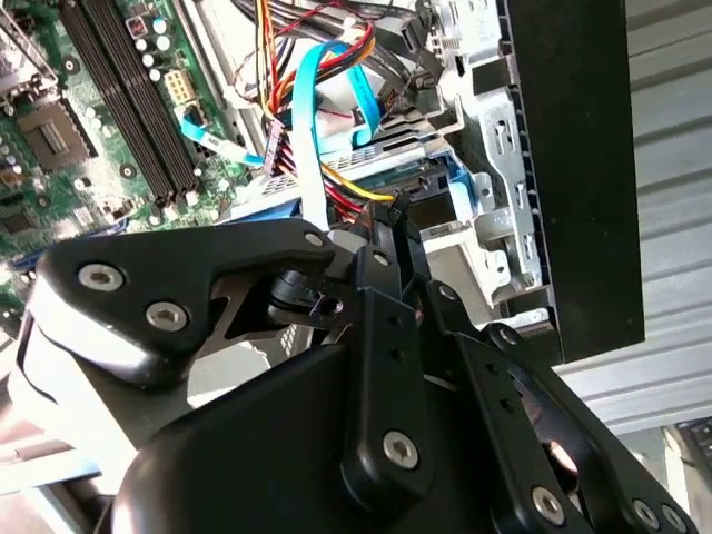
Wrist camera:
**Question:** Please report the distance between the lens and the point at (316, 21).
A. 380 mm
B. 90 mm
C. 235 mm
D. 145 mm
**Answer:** C

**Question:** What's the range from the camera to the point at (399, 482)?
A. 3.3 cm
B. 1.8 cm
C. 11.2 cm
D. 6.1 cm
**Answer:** D

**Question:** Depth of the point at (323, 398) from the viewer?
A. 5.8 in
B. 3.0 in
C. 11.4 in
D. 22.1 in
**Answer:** B

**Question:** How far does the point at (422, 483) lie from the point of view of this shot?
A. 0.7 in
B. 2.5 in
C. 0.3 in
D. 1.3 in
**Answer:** B

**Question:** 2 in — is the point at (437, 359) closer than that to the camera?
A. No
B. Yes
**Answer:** A

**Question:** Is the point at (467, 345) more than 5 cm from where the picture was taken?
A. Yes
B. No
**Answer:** A

